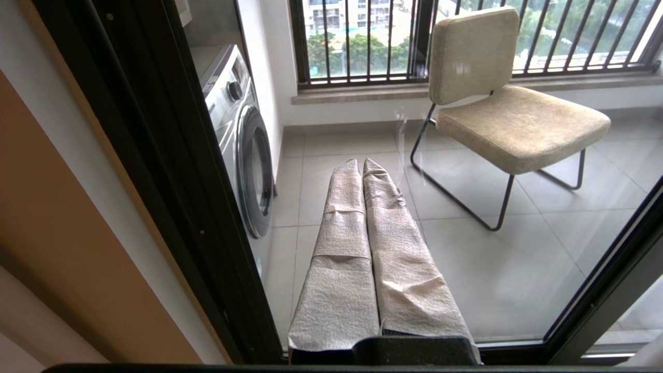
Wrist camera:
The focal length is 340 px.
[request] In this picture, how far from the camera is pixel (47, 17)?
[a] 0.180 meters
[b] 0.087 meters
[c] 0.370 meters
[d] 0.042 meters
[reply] [c] 0.370 meters
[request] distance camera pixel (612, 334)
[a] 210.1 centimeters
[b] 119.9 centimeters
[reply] [b] 119.9 centimeters
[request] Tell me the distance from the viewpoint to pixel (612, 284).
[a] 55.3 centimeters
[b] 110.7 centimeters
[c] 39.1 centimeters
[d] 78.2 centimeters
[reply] [d] 78.2 centimeters
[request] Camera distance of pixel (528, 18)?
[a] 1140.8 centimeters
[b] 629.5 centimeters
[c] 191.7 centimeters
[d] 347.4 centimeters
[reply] [c] 191.7 centimeters
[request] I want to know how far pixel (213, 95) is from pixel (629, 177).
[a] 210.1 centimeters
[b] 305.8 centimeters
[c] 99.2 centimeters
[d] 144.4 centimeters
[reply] [a] 210.1 centimeters
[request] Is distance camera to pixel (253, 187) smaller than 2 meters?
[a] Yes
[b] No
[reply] [a] Yes
